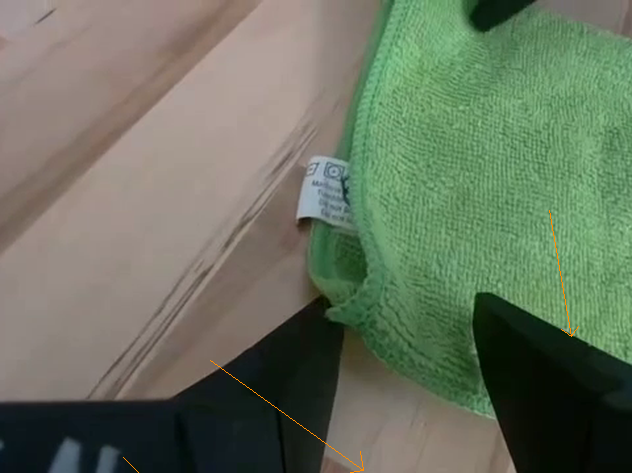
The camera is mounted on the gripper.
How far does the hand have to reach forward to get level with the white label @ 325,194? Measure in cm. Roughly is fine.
2
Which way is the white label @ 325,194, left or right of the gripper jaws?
left
